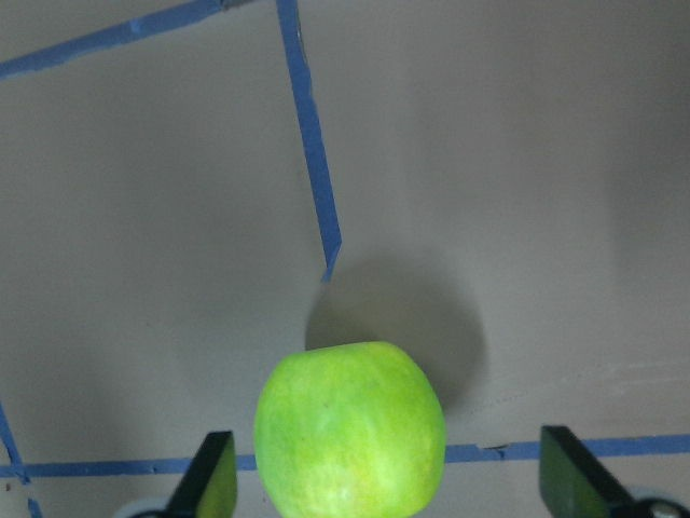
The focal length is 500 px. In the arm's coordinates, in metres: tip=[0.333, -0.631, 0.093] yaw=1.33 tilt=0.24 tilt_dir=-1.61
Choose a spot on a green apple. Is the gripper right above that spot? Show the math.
Green apple: pixel (350, 426)
Where the gripper would land: (402, 386)
Offset right in the picture ~ -0.018 m
Offset up in the picture ~ -0.013 m
Picture right, in the arm's axes = (cos(yaw), sin(yaw)) = (cos(1.33), sin(1.33)) = (0.238, 0.971)
Picture up, in the arm's axes = (-sin(yaw), cos(yaw)) = (-0.971, 0.238)
Move = offset right * picture right + offset up * picture up = -0.018 * (0.238, 0.971) + (-0.013) * (-0.971, 0.238) = (0.008, -0.021) m
New position = tip + move = (0.333, -0.631) + (0.008, -0.021) = (0.341, -0.652) m
Length of the move = sqrt(0.008**2 + (-0.021)**2) = 0.022 m
Lined up (within 0.02 m)? 0.022 >= 0.02, so no
